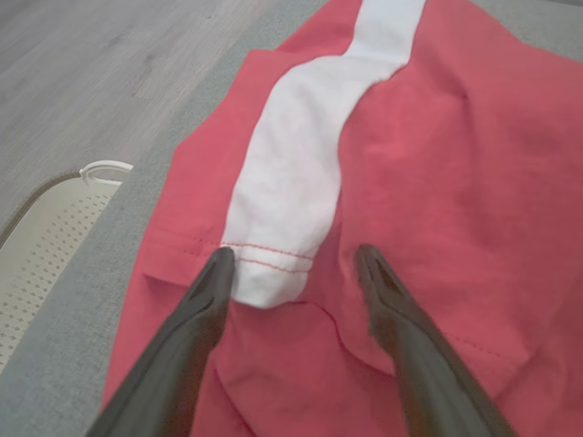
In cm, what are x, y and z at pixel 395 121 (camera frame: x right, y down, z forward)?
(3.4, -3.2, 10.3)

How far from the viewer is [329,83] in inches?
4.37

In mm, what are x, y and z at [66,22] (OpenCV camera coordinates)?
(-748, -655, 1028)

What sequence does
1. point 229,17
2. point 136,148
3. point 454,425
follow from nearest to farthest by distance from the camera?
1. point 454,425
2. point 136,148
3. point 229,17

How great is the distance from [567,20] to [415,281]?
243 mm

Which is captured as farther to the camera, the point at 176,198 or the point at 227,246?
the point at 176,198

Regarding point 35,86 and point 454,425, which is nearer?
point 454,425

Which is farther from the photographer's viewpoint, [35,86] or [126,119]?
[35,86]

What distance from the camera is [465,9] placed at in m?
0.140

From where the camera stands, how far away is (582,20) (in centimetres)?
20.5

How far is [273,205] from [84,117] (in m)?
0.871

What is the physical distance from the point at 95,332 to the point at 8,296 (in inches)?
16.64

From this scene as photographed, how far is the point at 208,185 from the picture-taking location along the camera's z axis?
0.124 metres

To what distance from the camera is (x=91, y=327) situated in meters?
0.132

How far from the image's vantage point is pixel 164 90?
2.605 feet

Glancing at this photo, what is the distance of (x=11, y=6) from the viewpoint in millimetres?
1133

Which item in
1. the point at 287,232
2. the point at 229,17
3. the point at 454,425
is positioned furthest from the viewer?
the point at 229,17

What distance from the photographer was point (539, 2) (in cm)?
22.4

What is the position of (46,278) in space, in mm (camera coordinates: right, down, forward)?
(-375, 92, 468)

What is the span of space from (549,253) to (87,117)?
923mm

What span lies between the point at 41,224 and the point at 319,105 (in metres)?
0.533

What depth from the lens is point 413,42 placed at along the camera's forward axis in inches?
4.93

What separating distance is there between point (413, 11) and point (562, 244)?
113mm
